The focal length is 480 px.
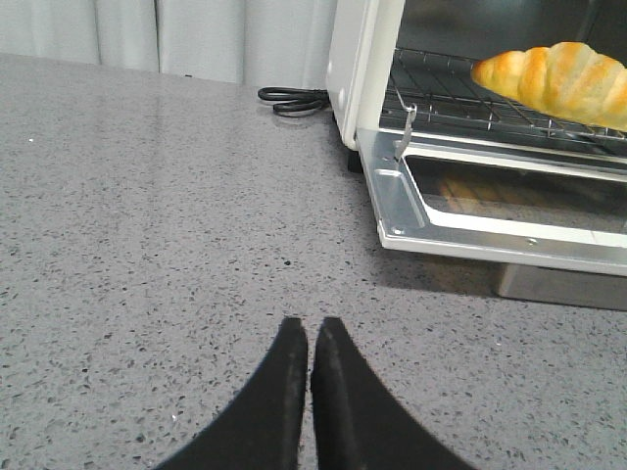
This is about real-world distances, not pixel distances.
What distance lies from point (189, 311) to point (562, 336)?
18.8cm

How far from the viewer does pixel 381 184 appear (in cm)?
29.8

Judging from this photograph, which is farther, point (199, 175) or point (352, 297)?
point (199, 175)

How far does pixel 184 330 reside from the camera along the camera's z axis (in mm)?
217

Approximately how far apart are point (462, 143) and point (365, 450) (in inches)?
13.85

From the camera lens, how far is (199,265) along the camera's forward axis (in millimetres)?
261

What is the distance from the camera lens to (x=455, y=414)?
19.6 centimetres

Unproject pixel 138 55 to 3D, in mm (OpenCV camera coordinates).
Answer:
(-219, -200, 608)

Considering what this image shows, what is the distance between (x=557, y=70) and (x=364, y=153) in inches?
5.82

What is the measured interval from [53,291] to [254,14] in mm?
481

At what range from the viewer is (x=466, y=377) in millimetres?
215

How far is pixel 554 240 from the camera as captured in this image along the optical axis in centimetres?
26.8

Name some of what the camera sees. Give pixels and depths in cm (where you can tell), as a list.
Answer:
- bread (558, 83): 34.1 cm
- black cord (294, 98)

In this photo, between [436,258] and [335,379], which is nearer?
[335,379]

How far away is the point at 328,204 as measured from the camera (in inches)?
13.80

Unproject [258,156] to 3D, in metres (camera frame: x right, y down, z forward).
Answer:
(-0.048, -0.051, 0.415)

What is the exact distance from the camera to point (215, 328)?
22.1 centimetres
